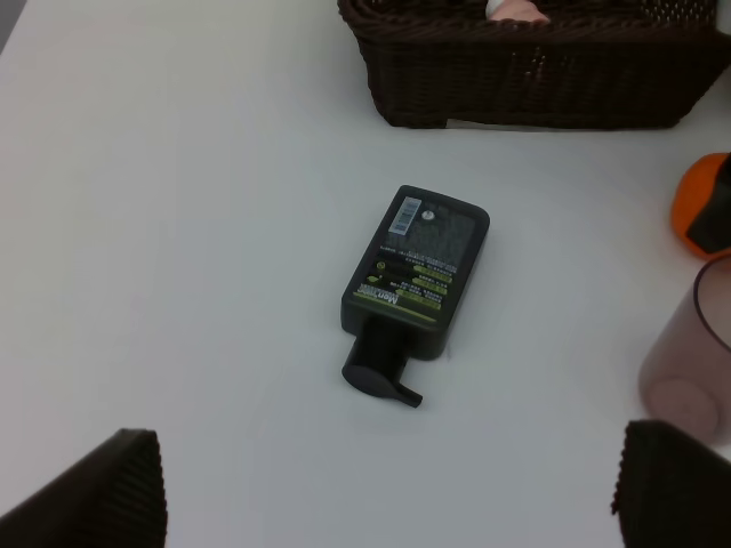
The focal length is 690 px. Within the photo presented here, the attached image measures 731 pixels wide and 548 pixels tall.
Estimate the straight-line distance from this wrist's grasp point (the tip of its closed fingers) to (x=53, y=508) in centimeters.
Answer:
5.5

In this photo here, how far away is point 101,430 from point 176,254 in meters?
0.125

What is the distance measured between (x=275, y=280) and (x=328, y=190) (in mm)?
85

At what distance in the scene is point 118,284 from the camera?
0.439 m

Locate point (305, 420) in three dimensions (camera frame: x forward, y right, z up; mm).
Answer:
(390, -37, -80)

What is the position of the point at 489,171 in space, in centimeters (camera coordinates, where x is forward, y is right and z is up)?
(50.9, 8.6, 7.9)

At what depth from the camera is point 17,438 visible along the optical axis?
0.379 meters

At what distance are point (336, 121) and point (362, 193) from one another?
7.6 cm

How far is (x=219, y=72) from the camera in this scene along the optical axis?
1.844ft

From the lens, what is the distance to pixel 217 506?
0.361 metres

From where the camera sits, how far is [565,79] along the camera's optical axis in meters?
0.486

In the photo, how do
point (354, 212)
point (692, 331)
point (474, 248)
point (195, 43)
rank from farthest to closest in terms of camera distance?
point (195, 43)
point (354, 212)
point (474, 248)
point (692, 331)

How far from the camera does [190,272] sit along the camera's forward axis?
0.448 m

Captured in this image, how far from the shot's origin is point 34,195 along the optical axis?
479 millimetres

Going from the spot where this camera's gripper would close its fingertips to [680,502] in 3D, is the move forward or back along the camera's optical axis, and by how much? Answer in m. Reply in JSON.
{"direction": "back", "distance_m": 0.023}

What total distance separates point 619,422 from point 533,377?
0.053 metres

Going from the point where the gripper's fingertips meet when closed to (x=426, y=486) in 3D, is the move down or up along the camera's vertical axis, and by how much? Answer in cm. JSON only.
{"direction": "down", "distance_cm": 8.1}

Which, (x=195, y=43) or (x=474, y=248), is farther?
(x=195, y=43)

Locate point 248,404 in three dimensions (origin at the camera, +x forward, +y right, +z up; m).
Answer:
(0.395, -0.070, -0.072)

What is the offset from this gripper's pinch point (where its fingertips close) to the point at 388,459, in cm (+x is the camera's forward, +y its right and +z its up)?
(25.5, 0.6, -6.8)

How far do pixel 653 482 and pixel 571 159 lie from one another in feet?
1.445

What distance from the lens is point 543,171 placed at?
1.675ft

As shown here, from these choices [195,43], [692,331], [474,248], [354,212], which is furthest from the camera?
[195,43]

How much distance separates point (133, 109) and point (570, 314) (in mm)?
356

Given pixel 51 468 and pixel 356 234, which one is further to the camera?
pixel 356 234

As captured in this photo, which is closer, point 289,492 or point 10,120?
point 289,492

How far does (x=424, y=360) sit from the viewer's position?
16.27 inches
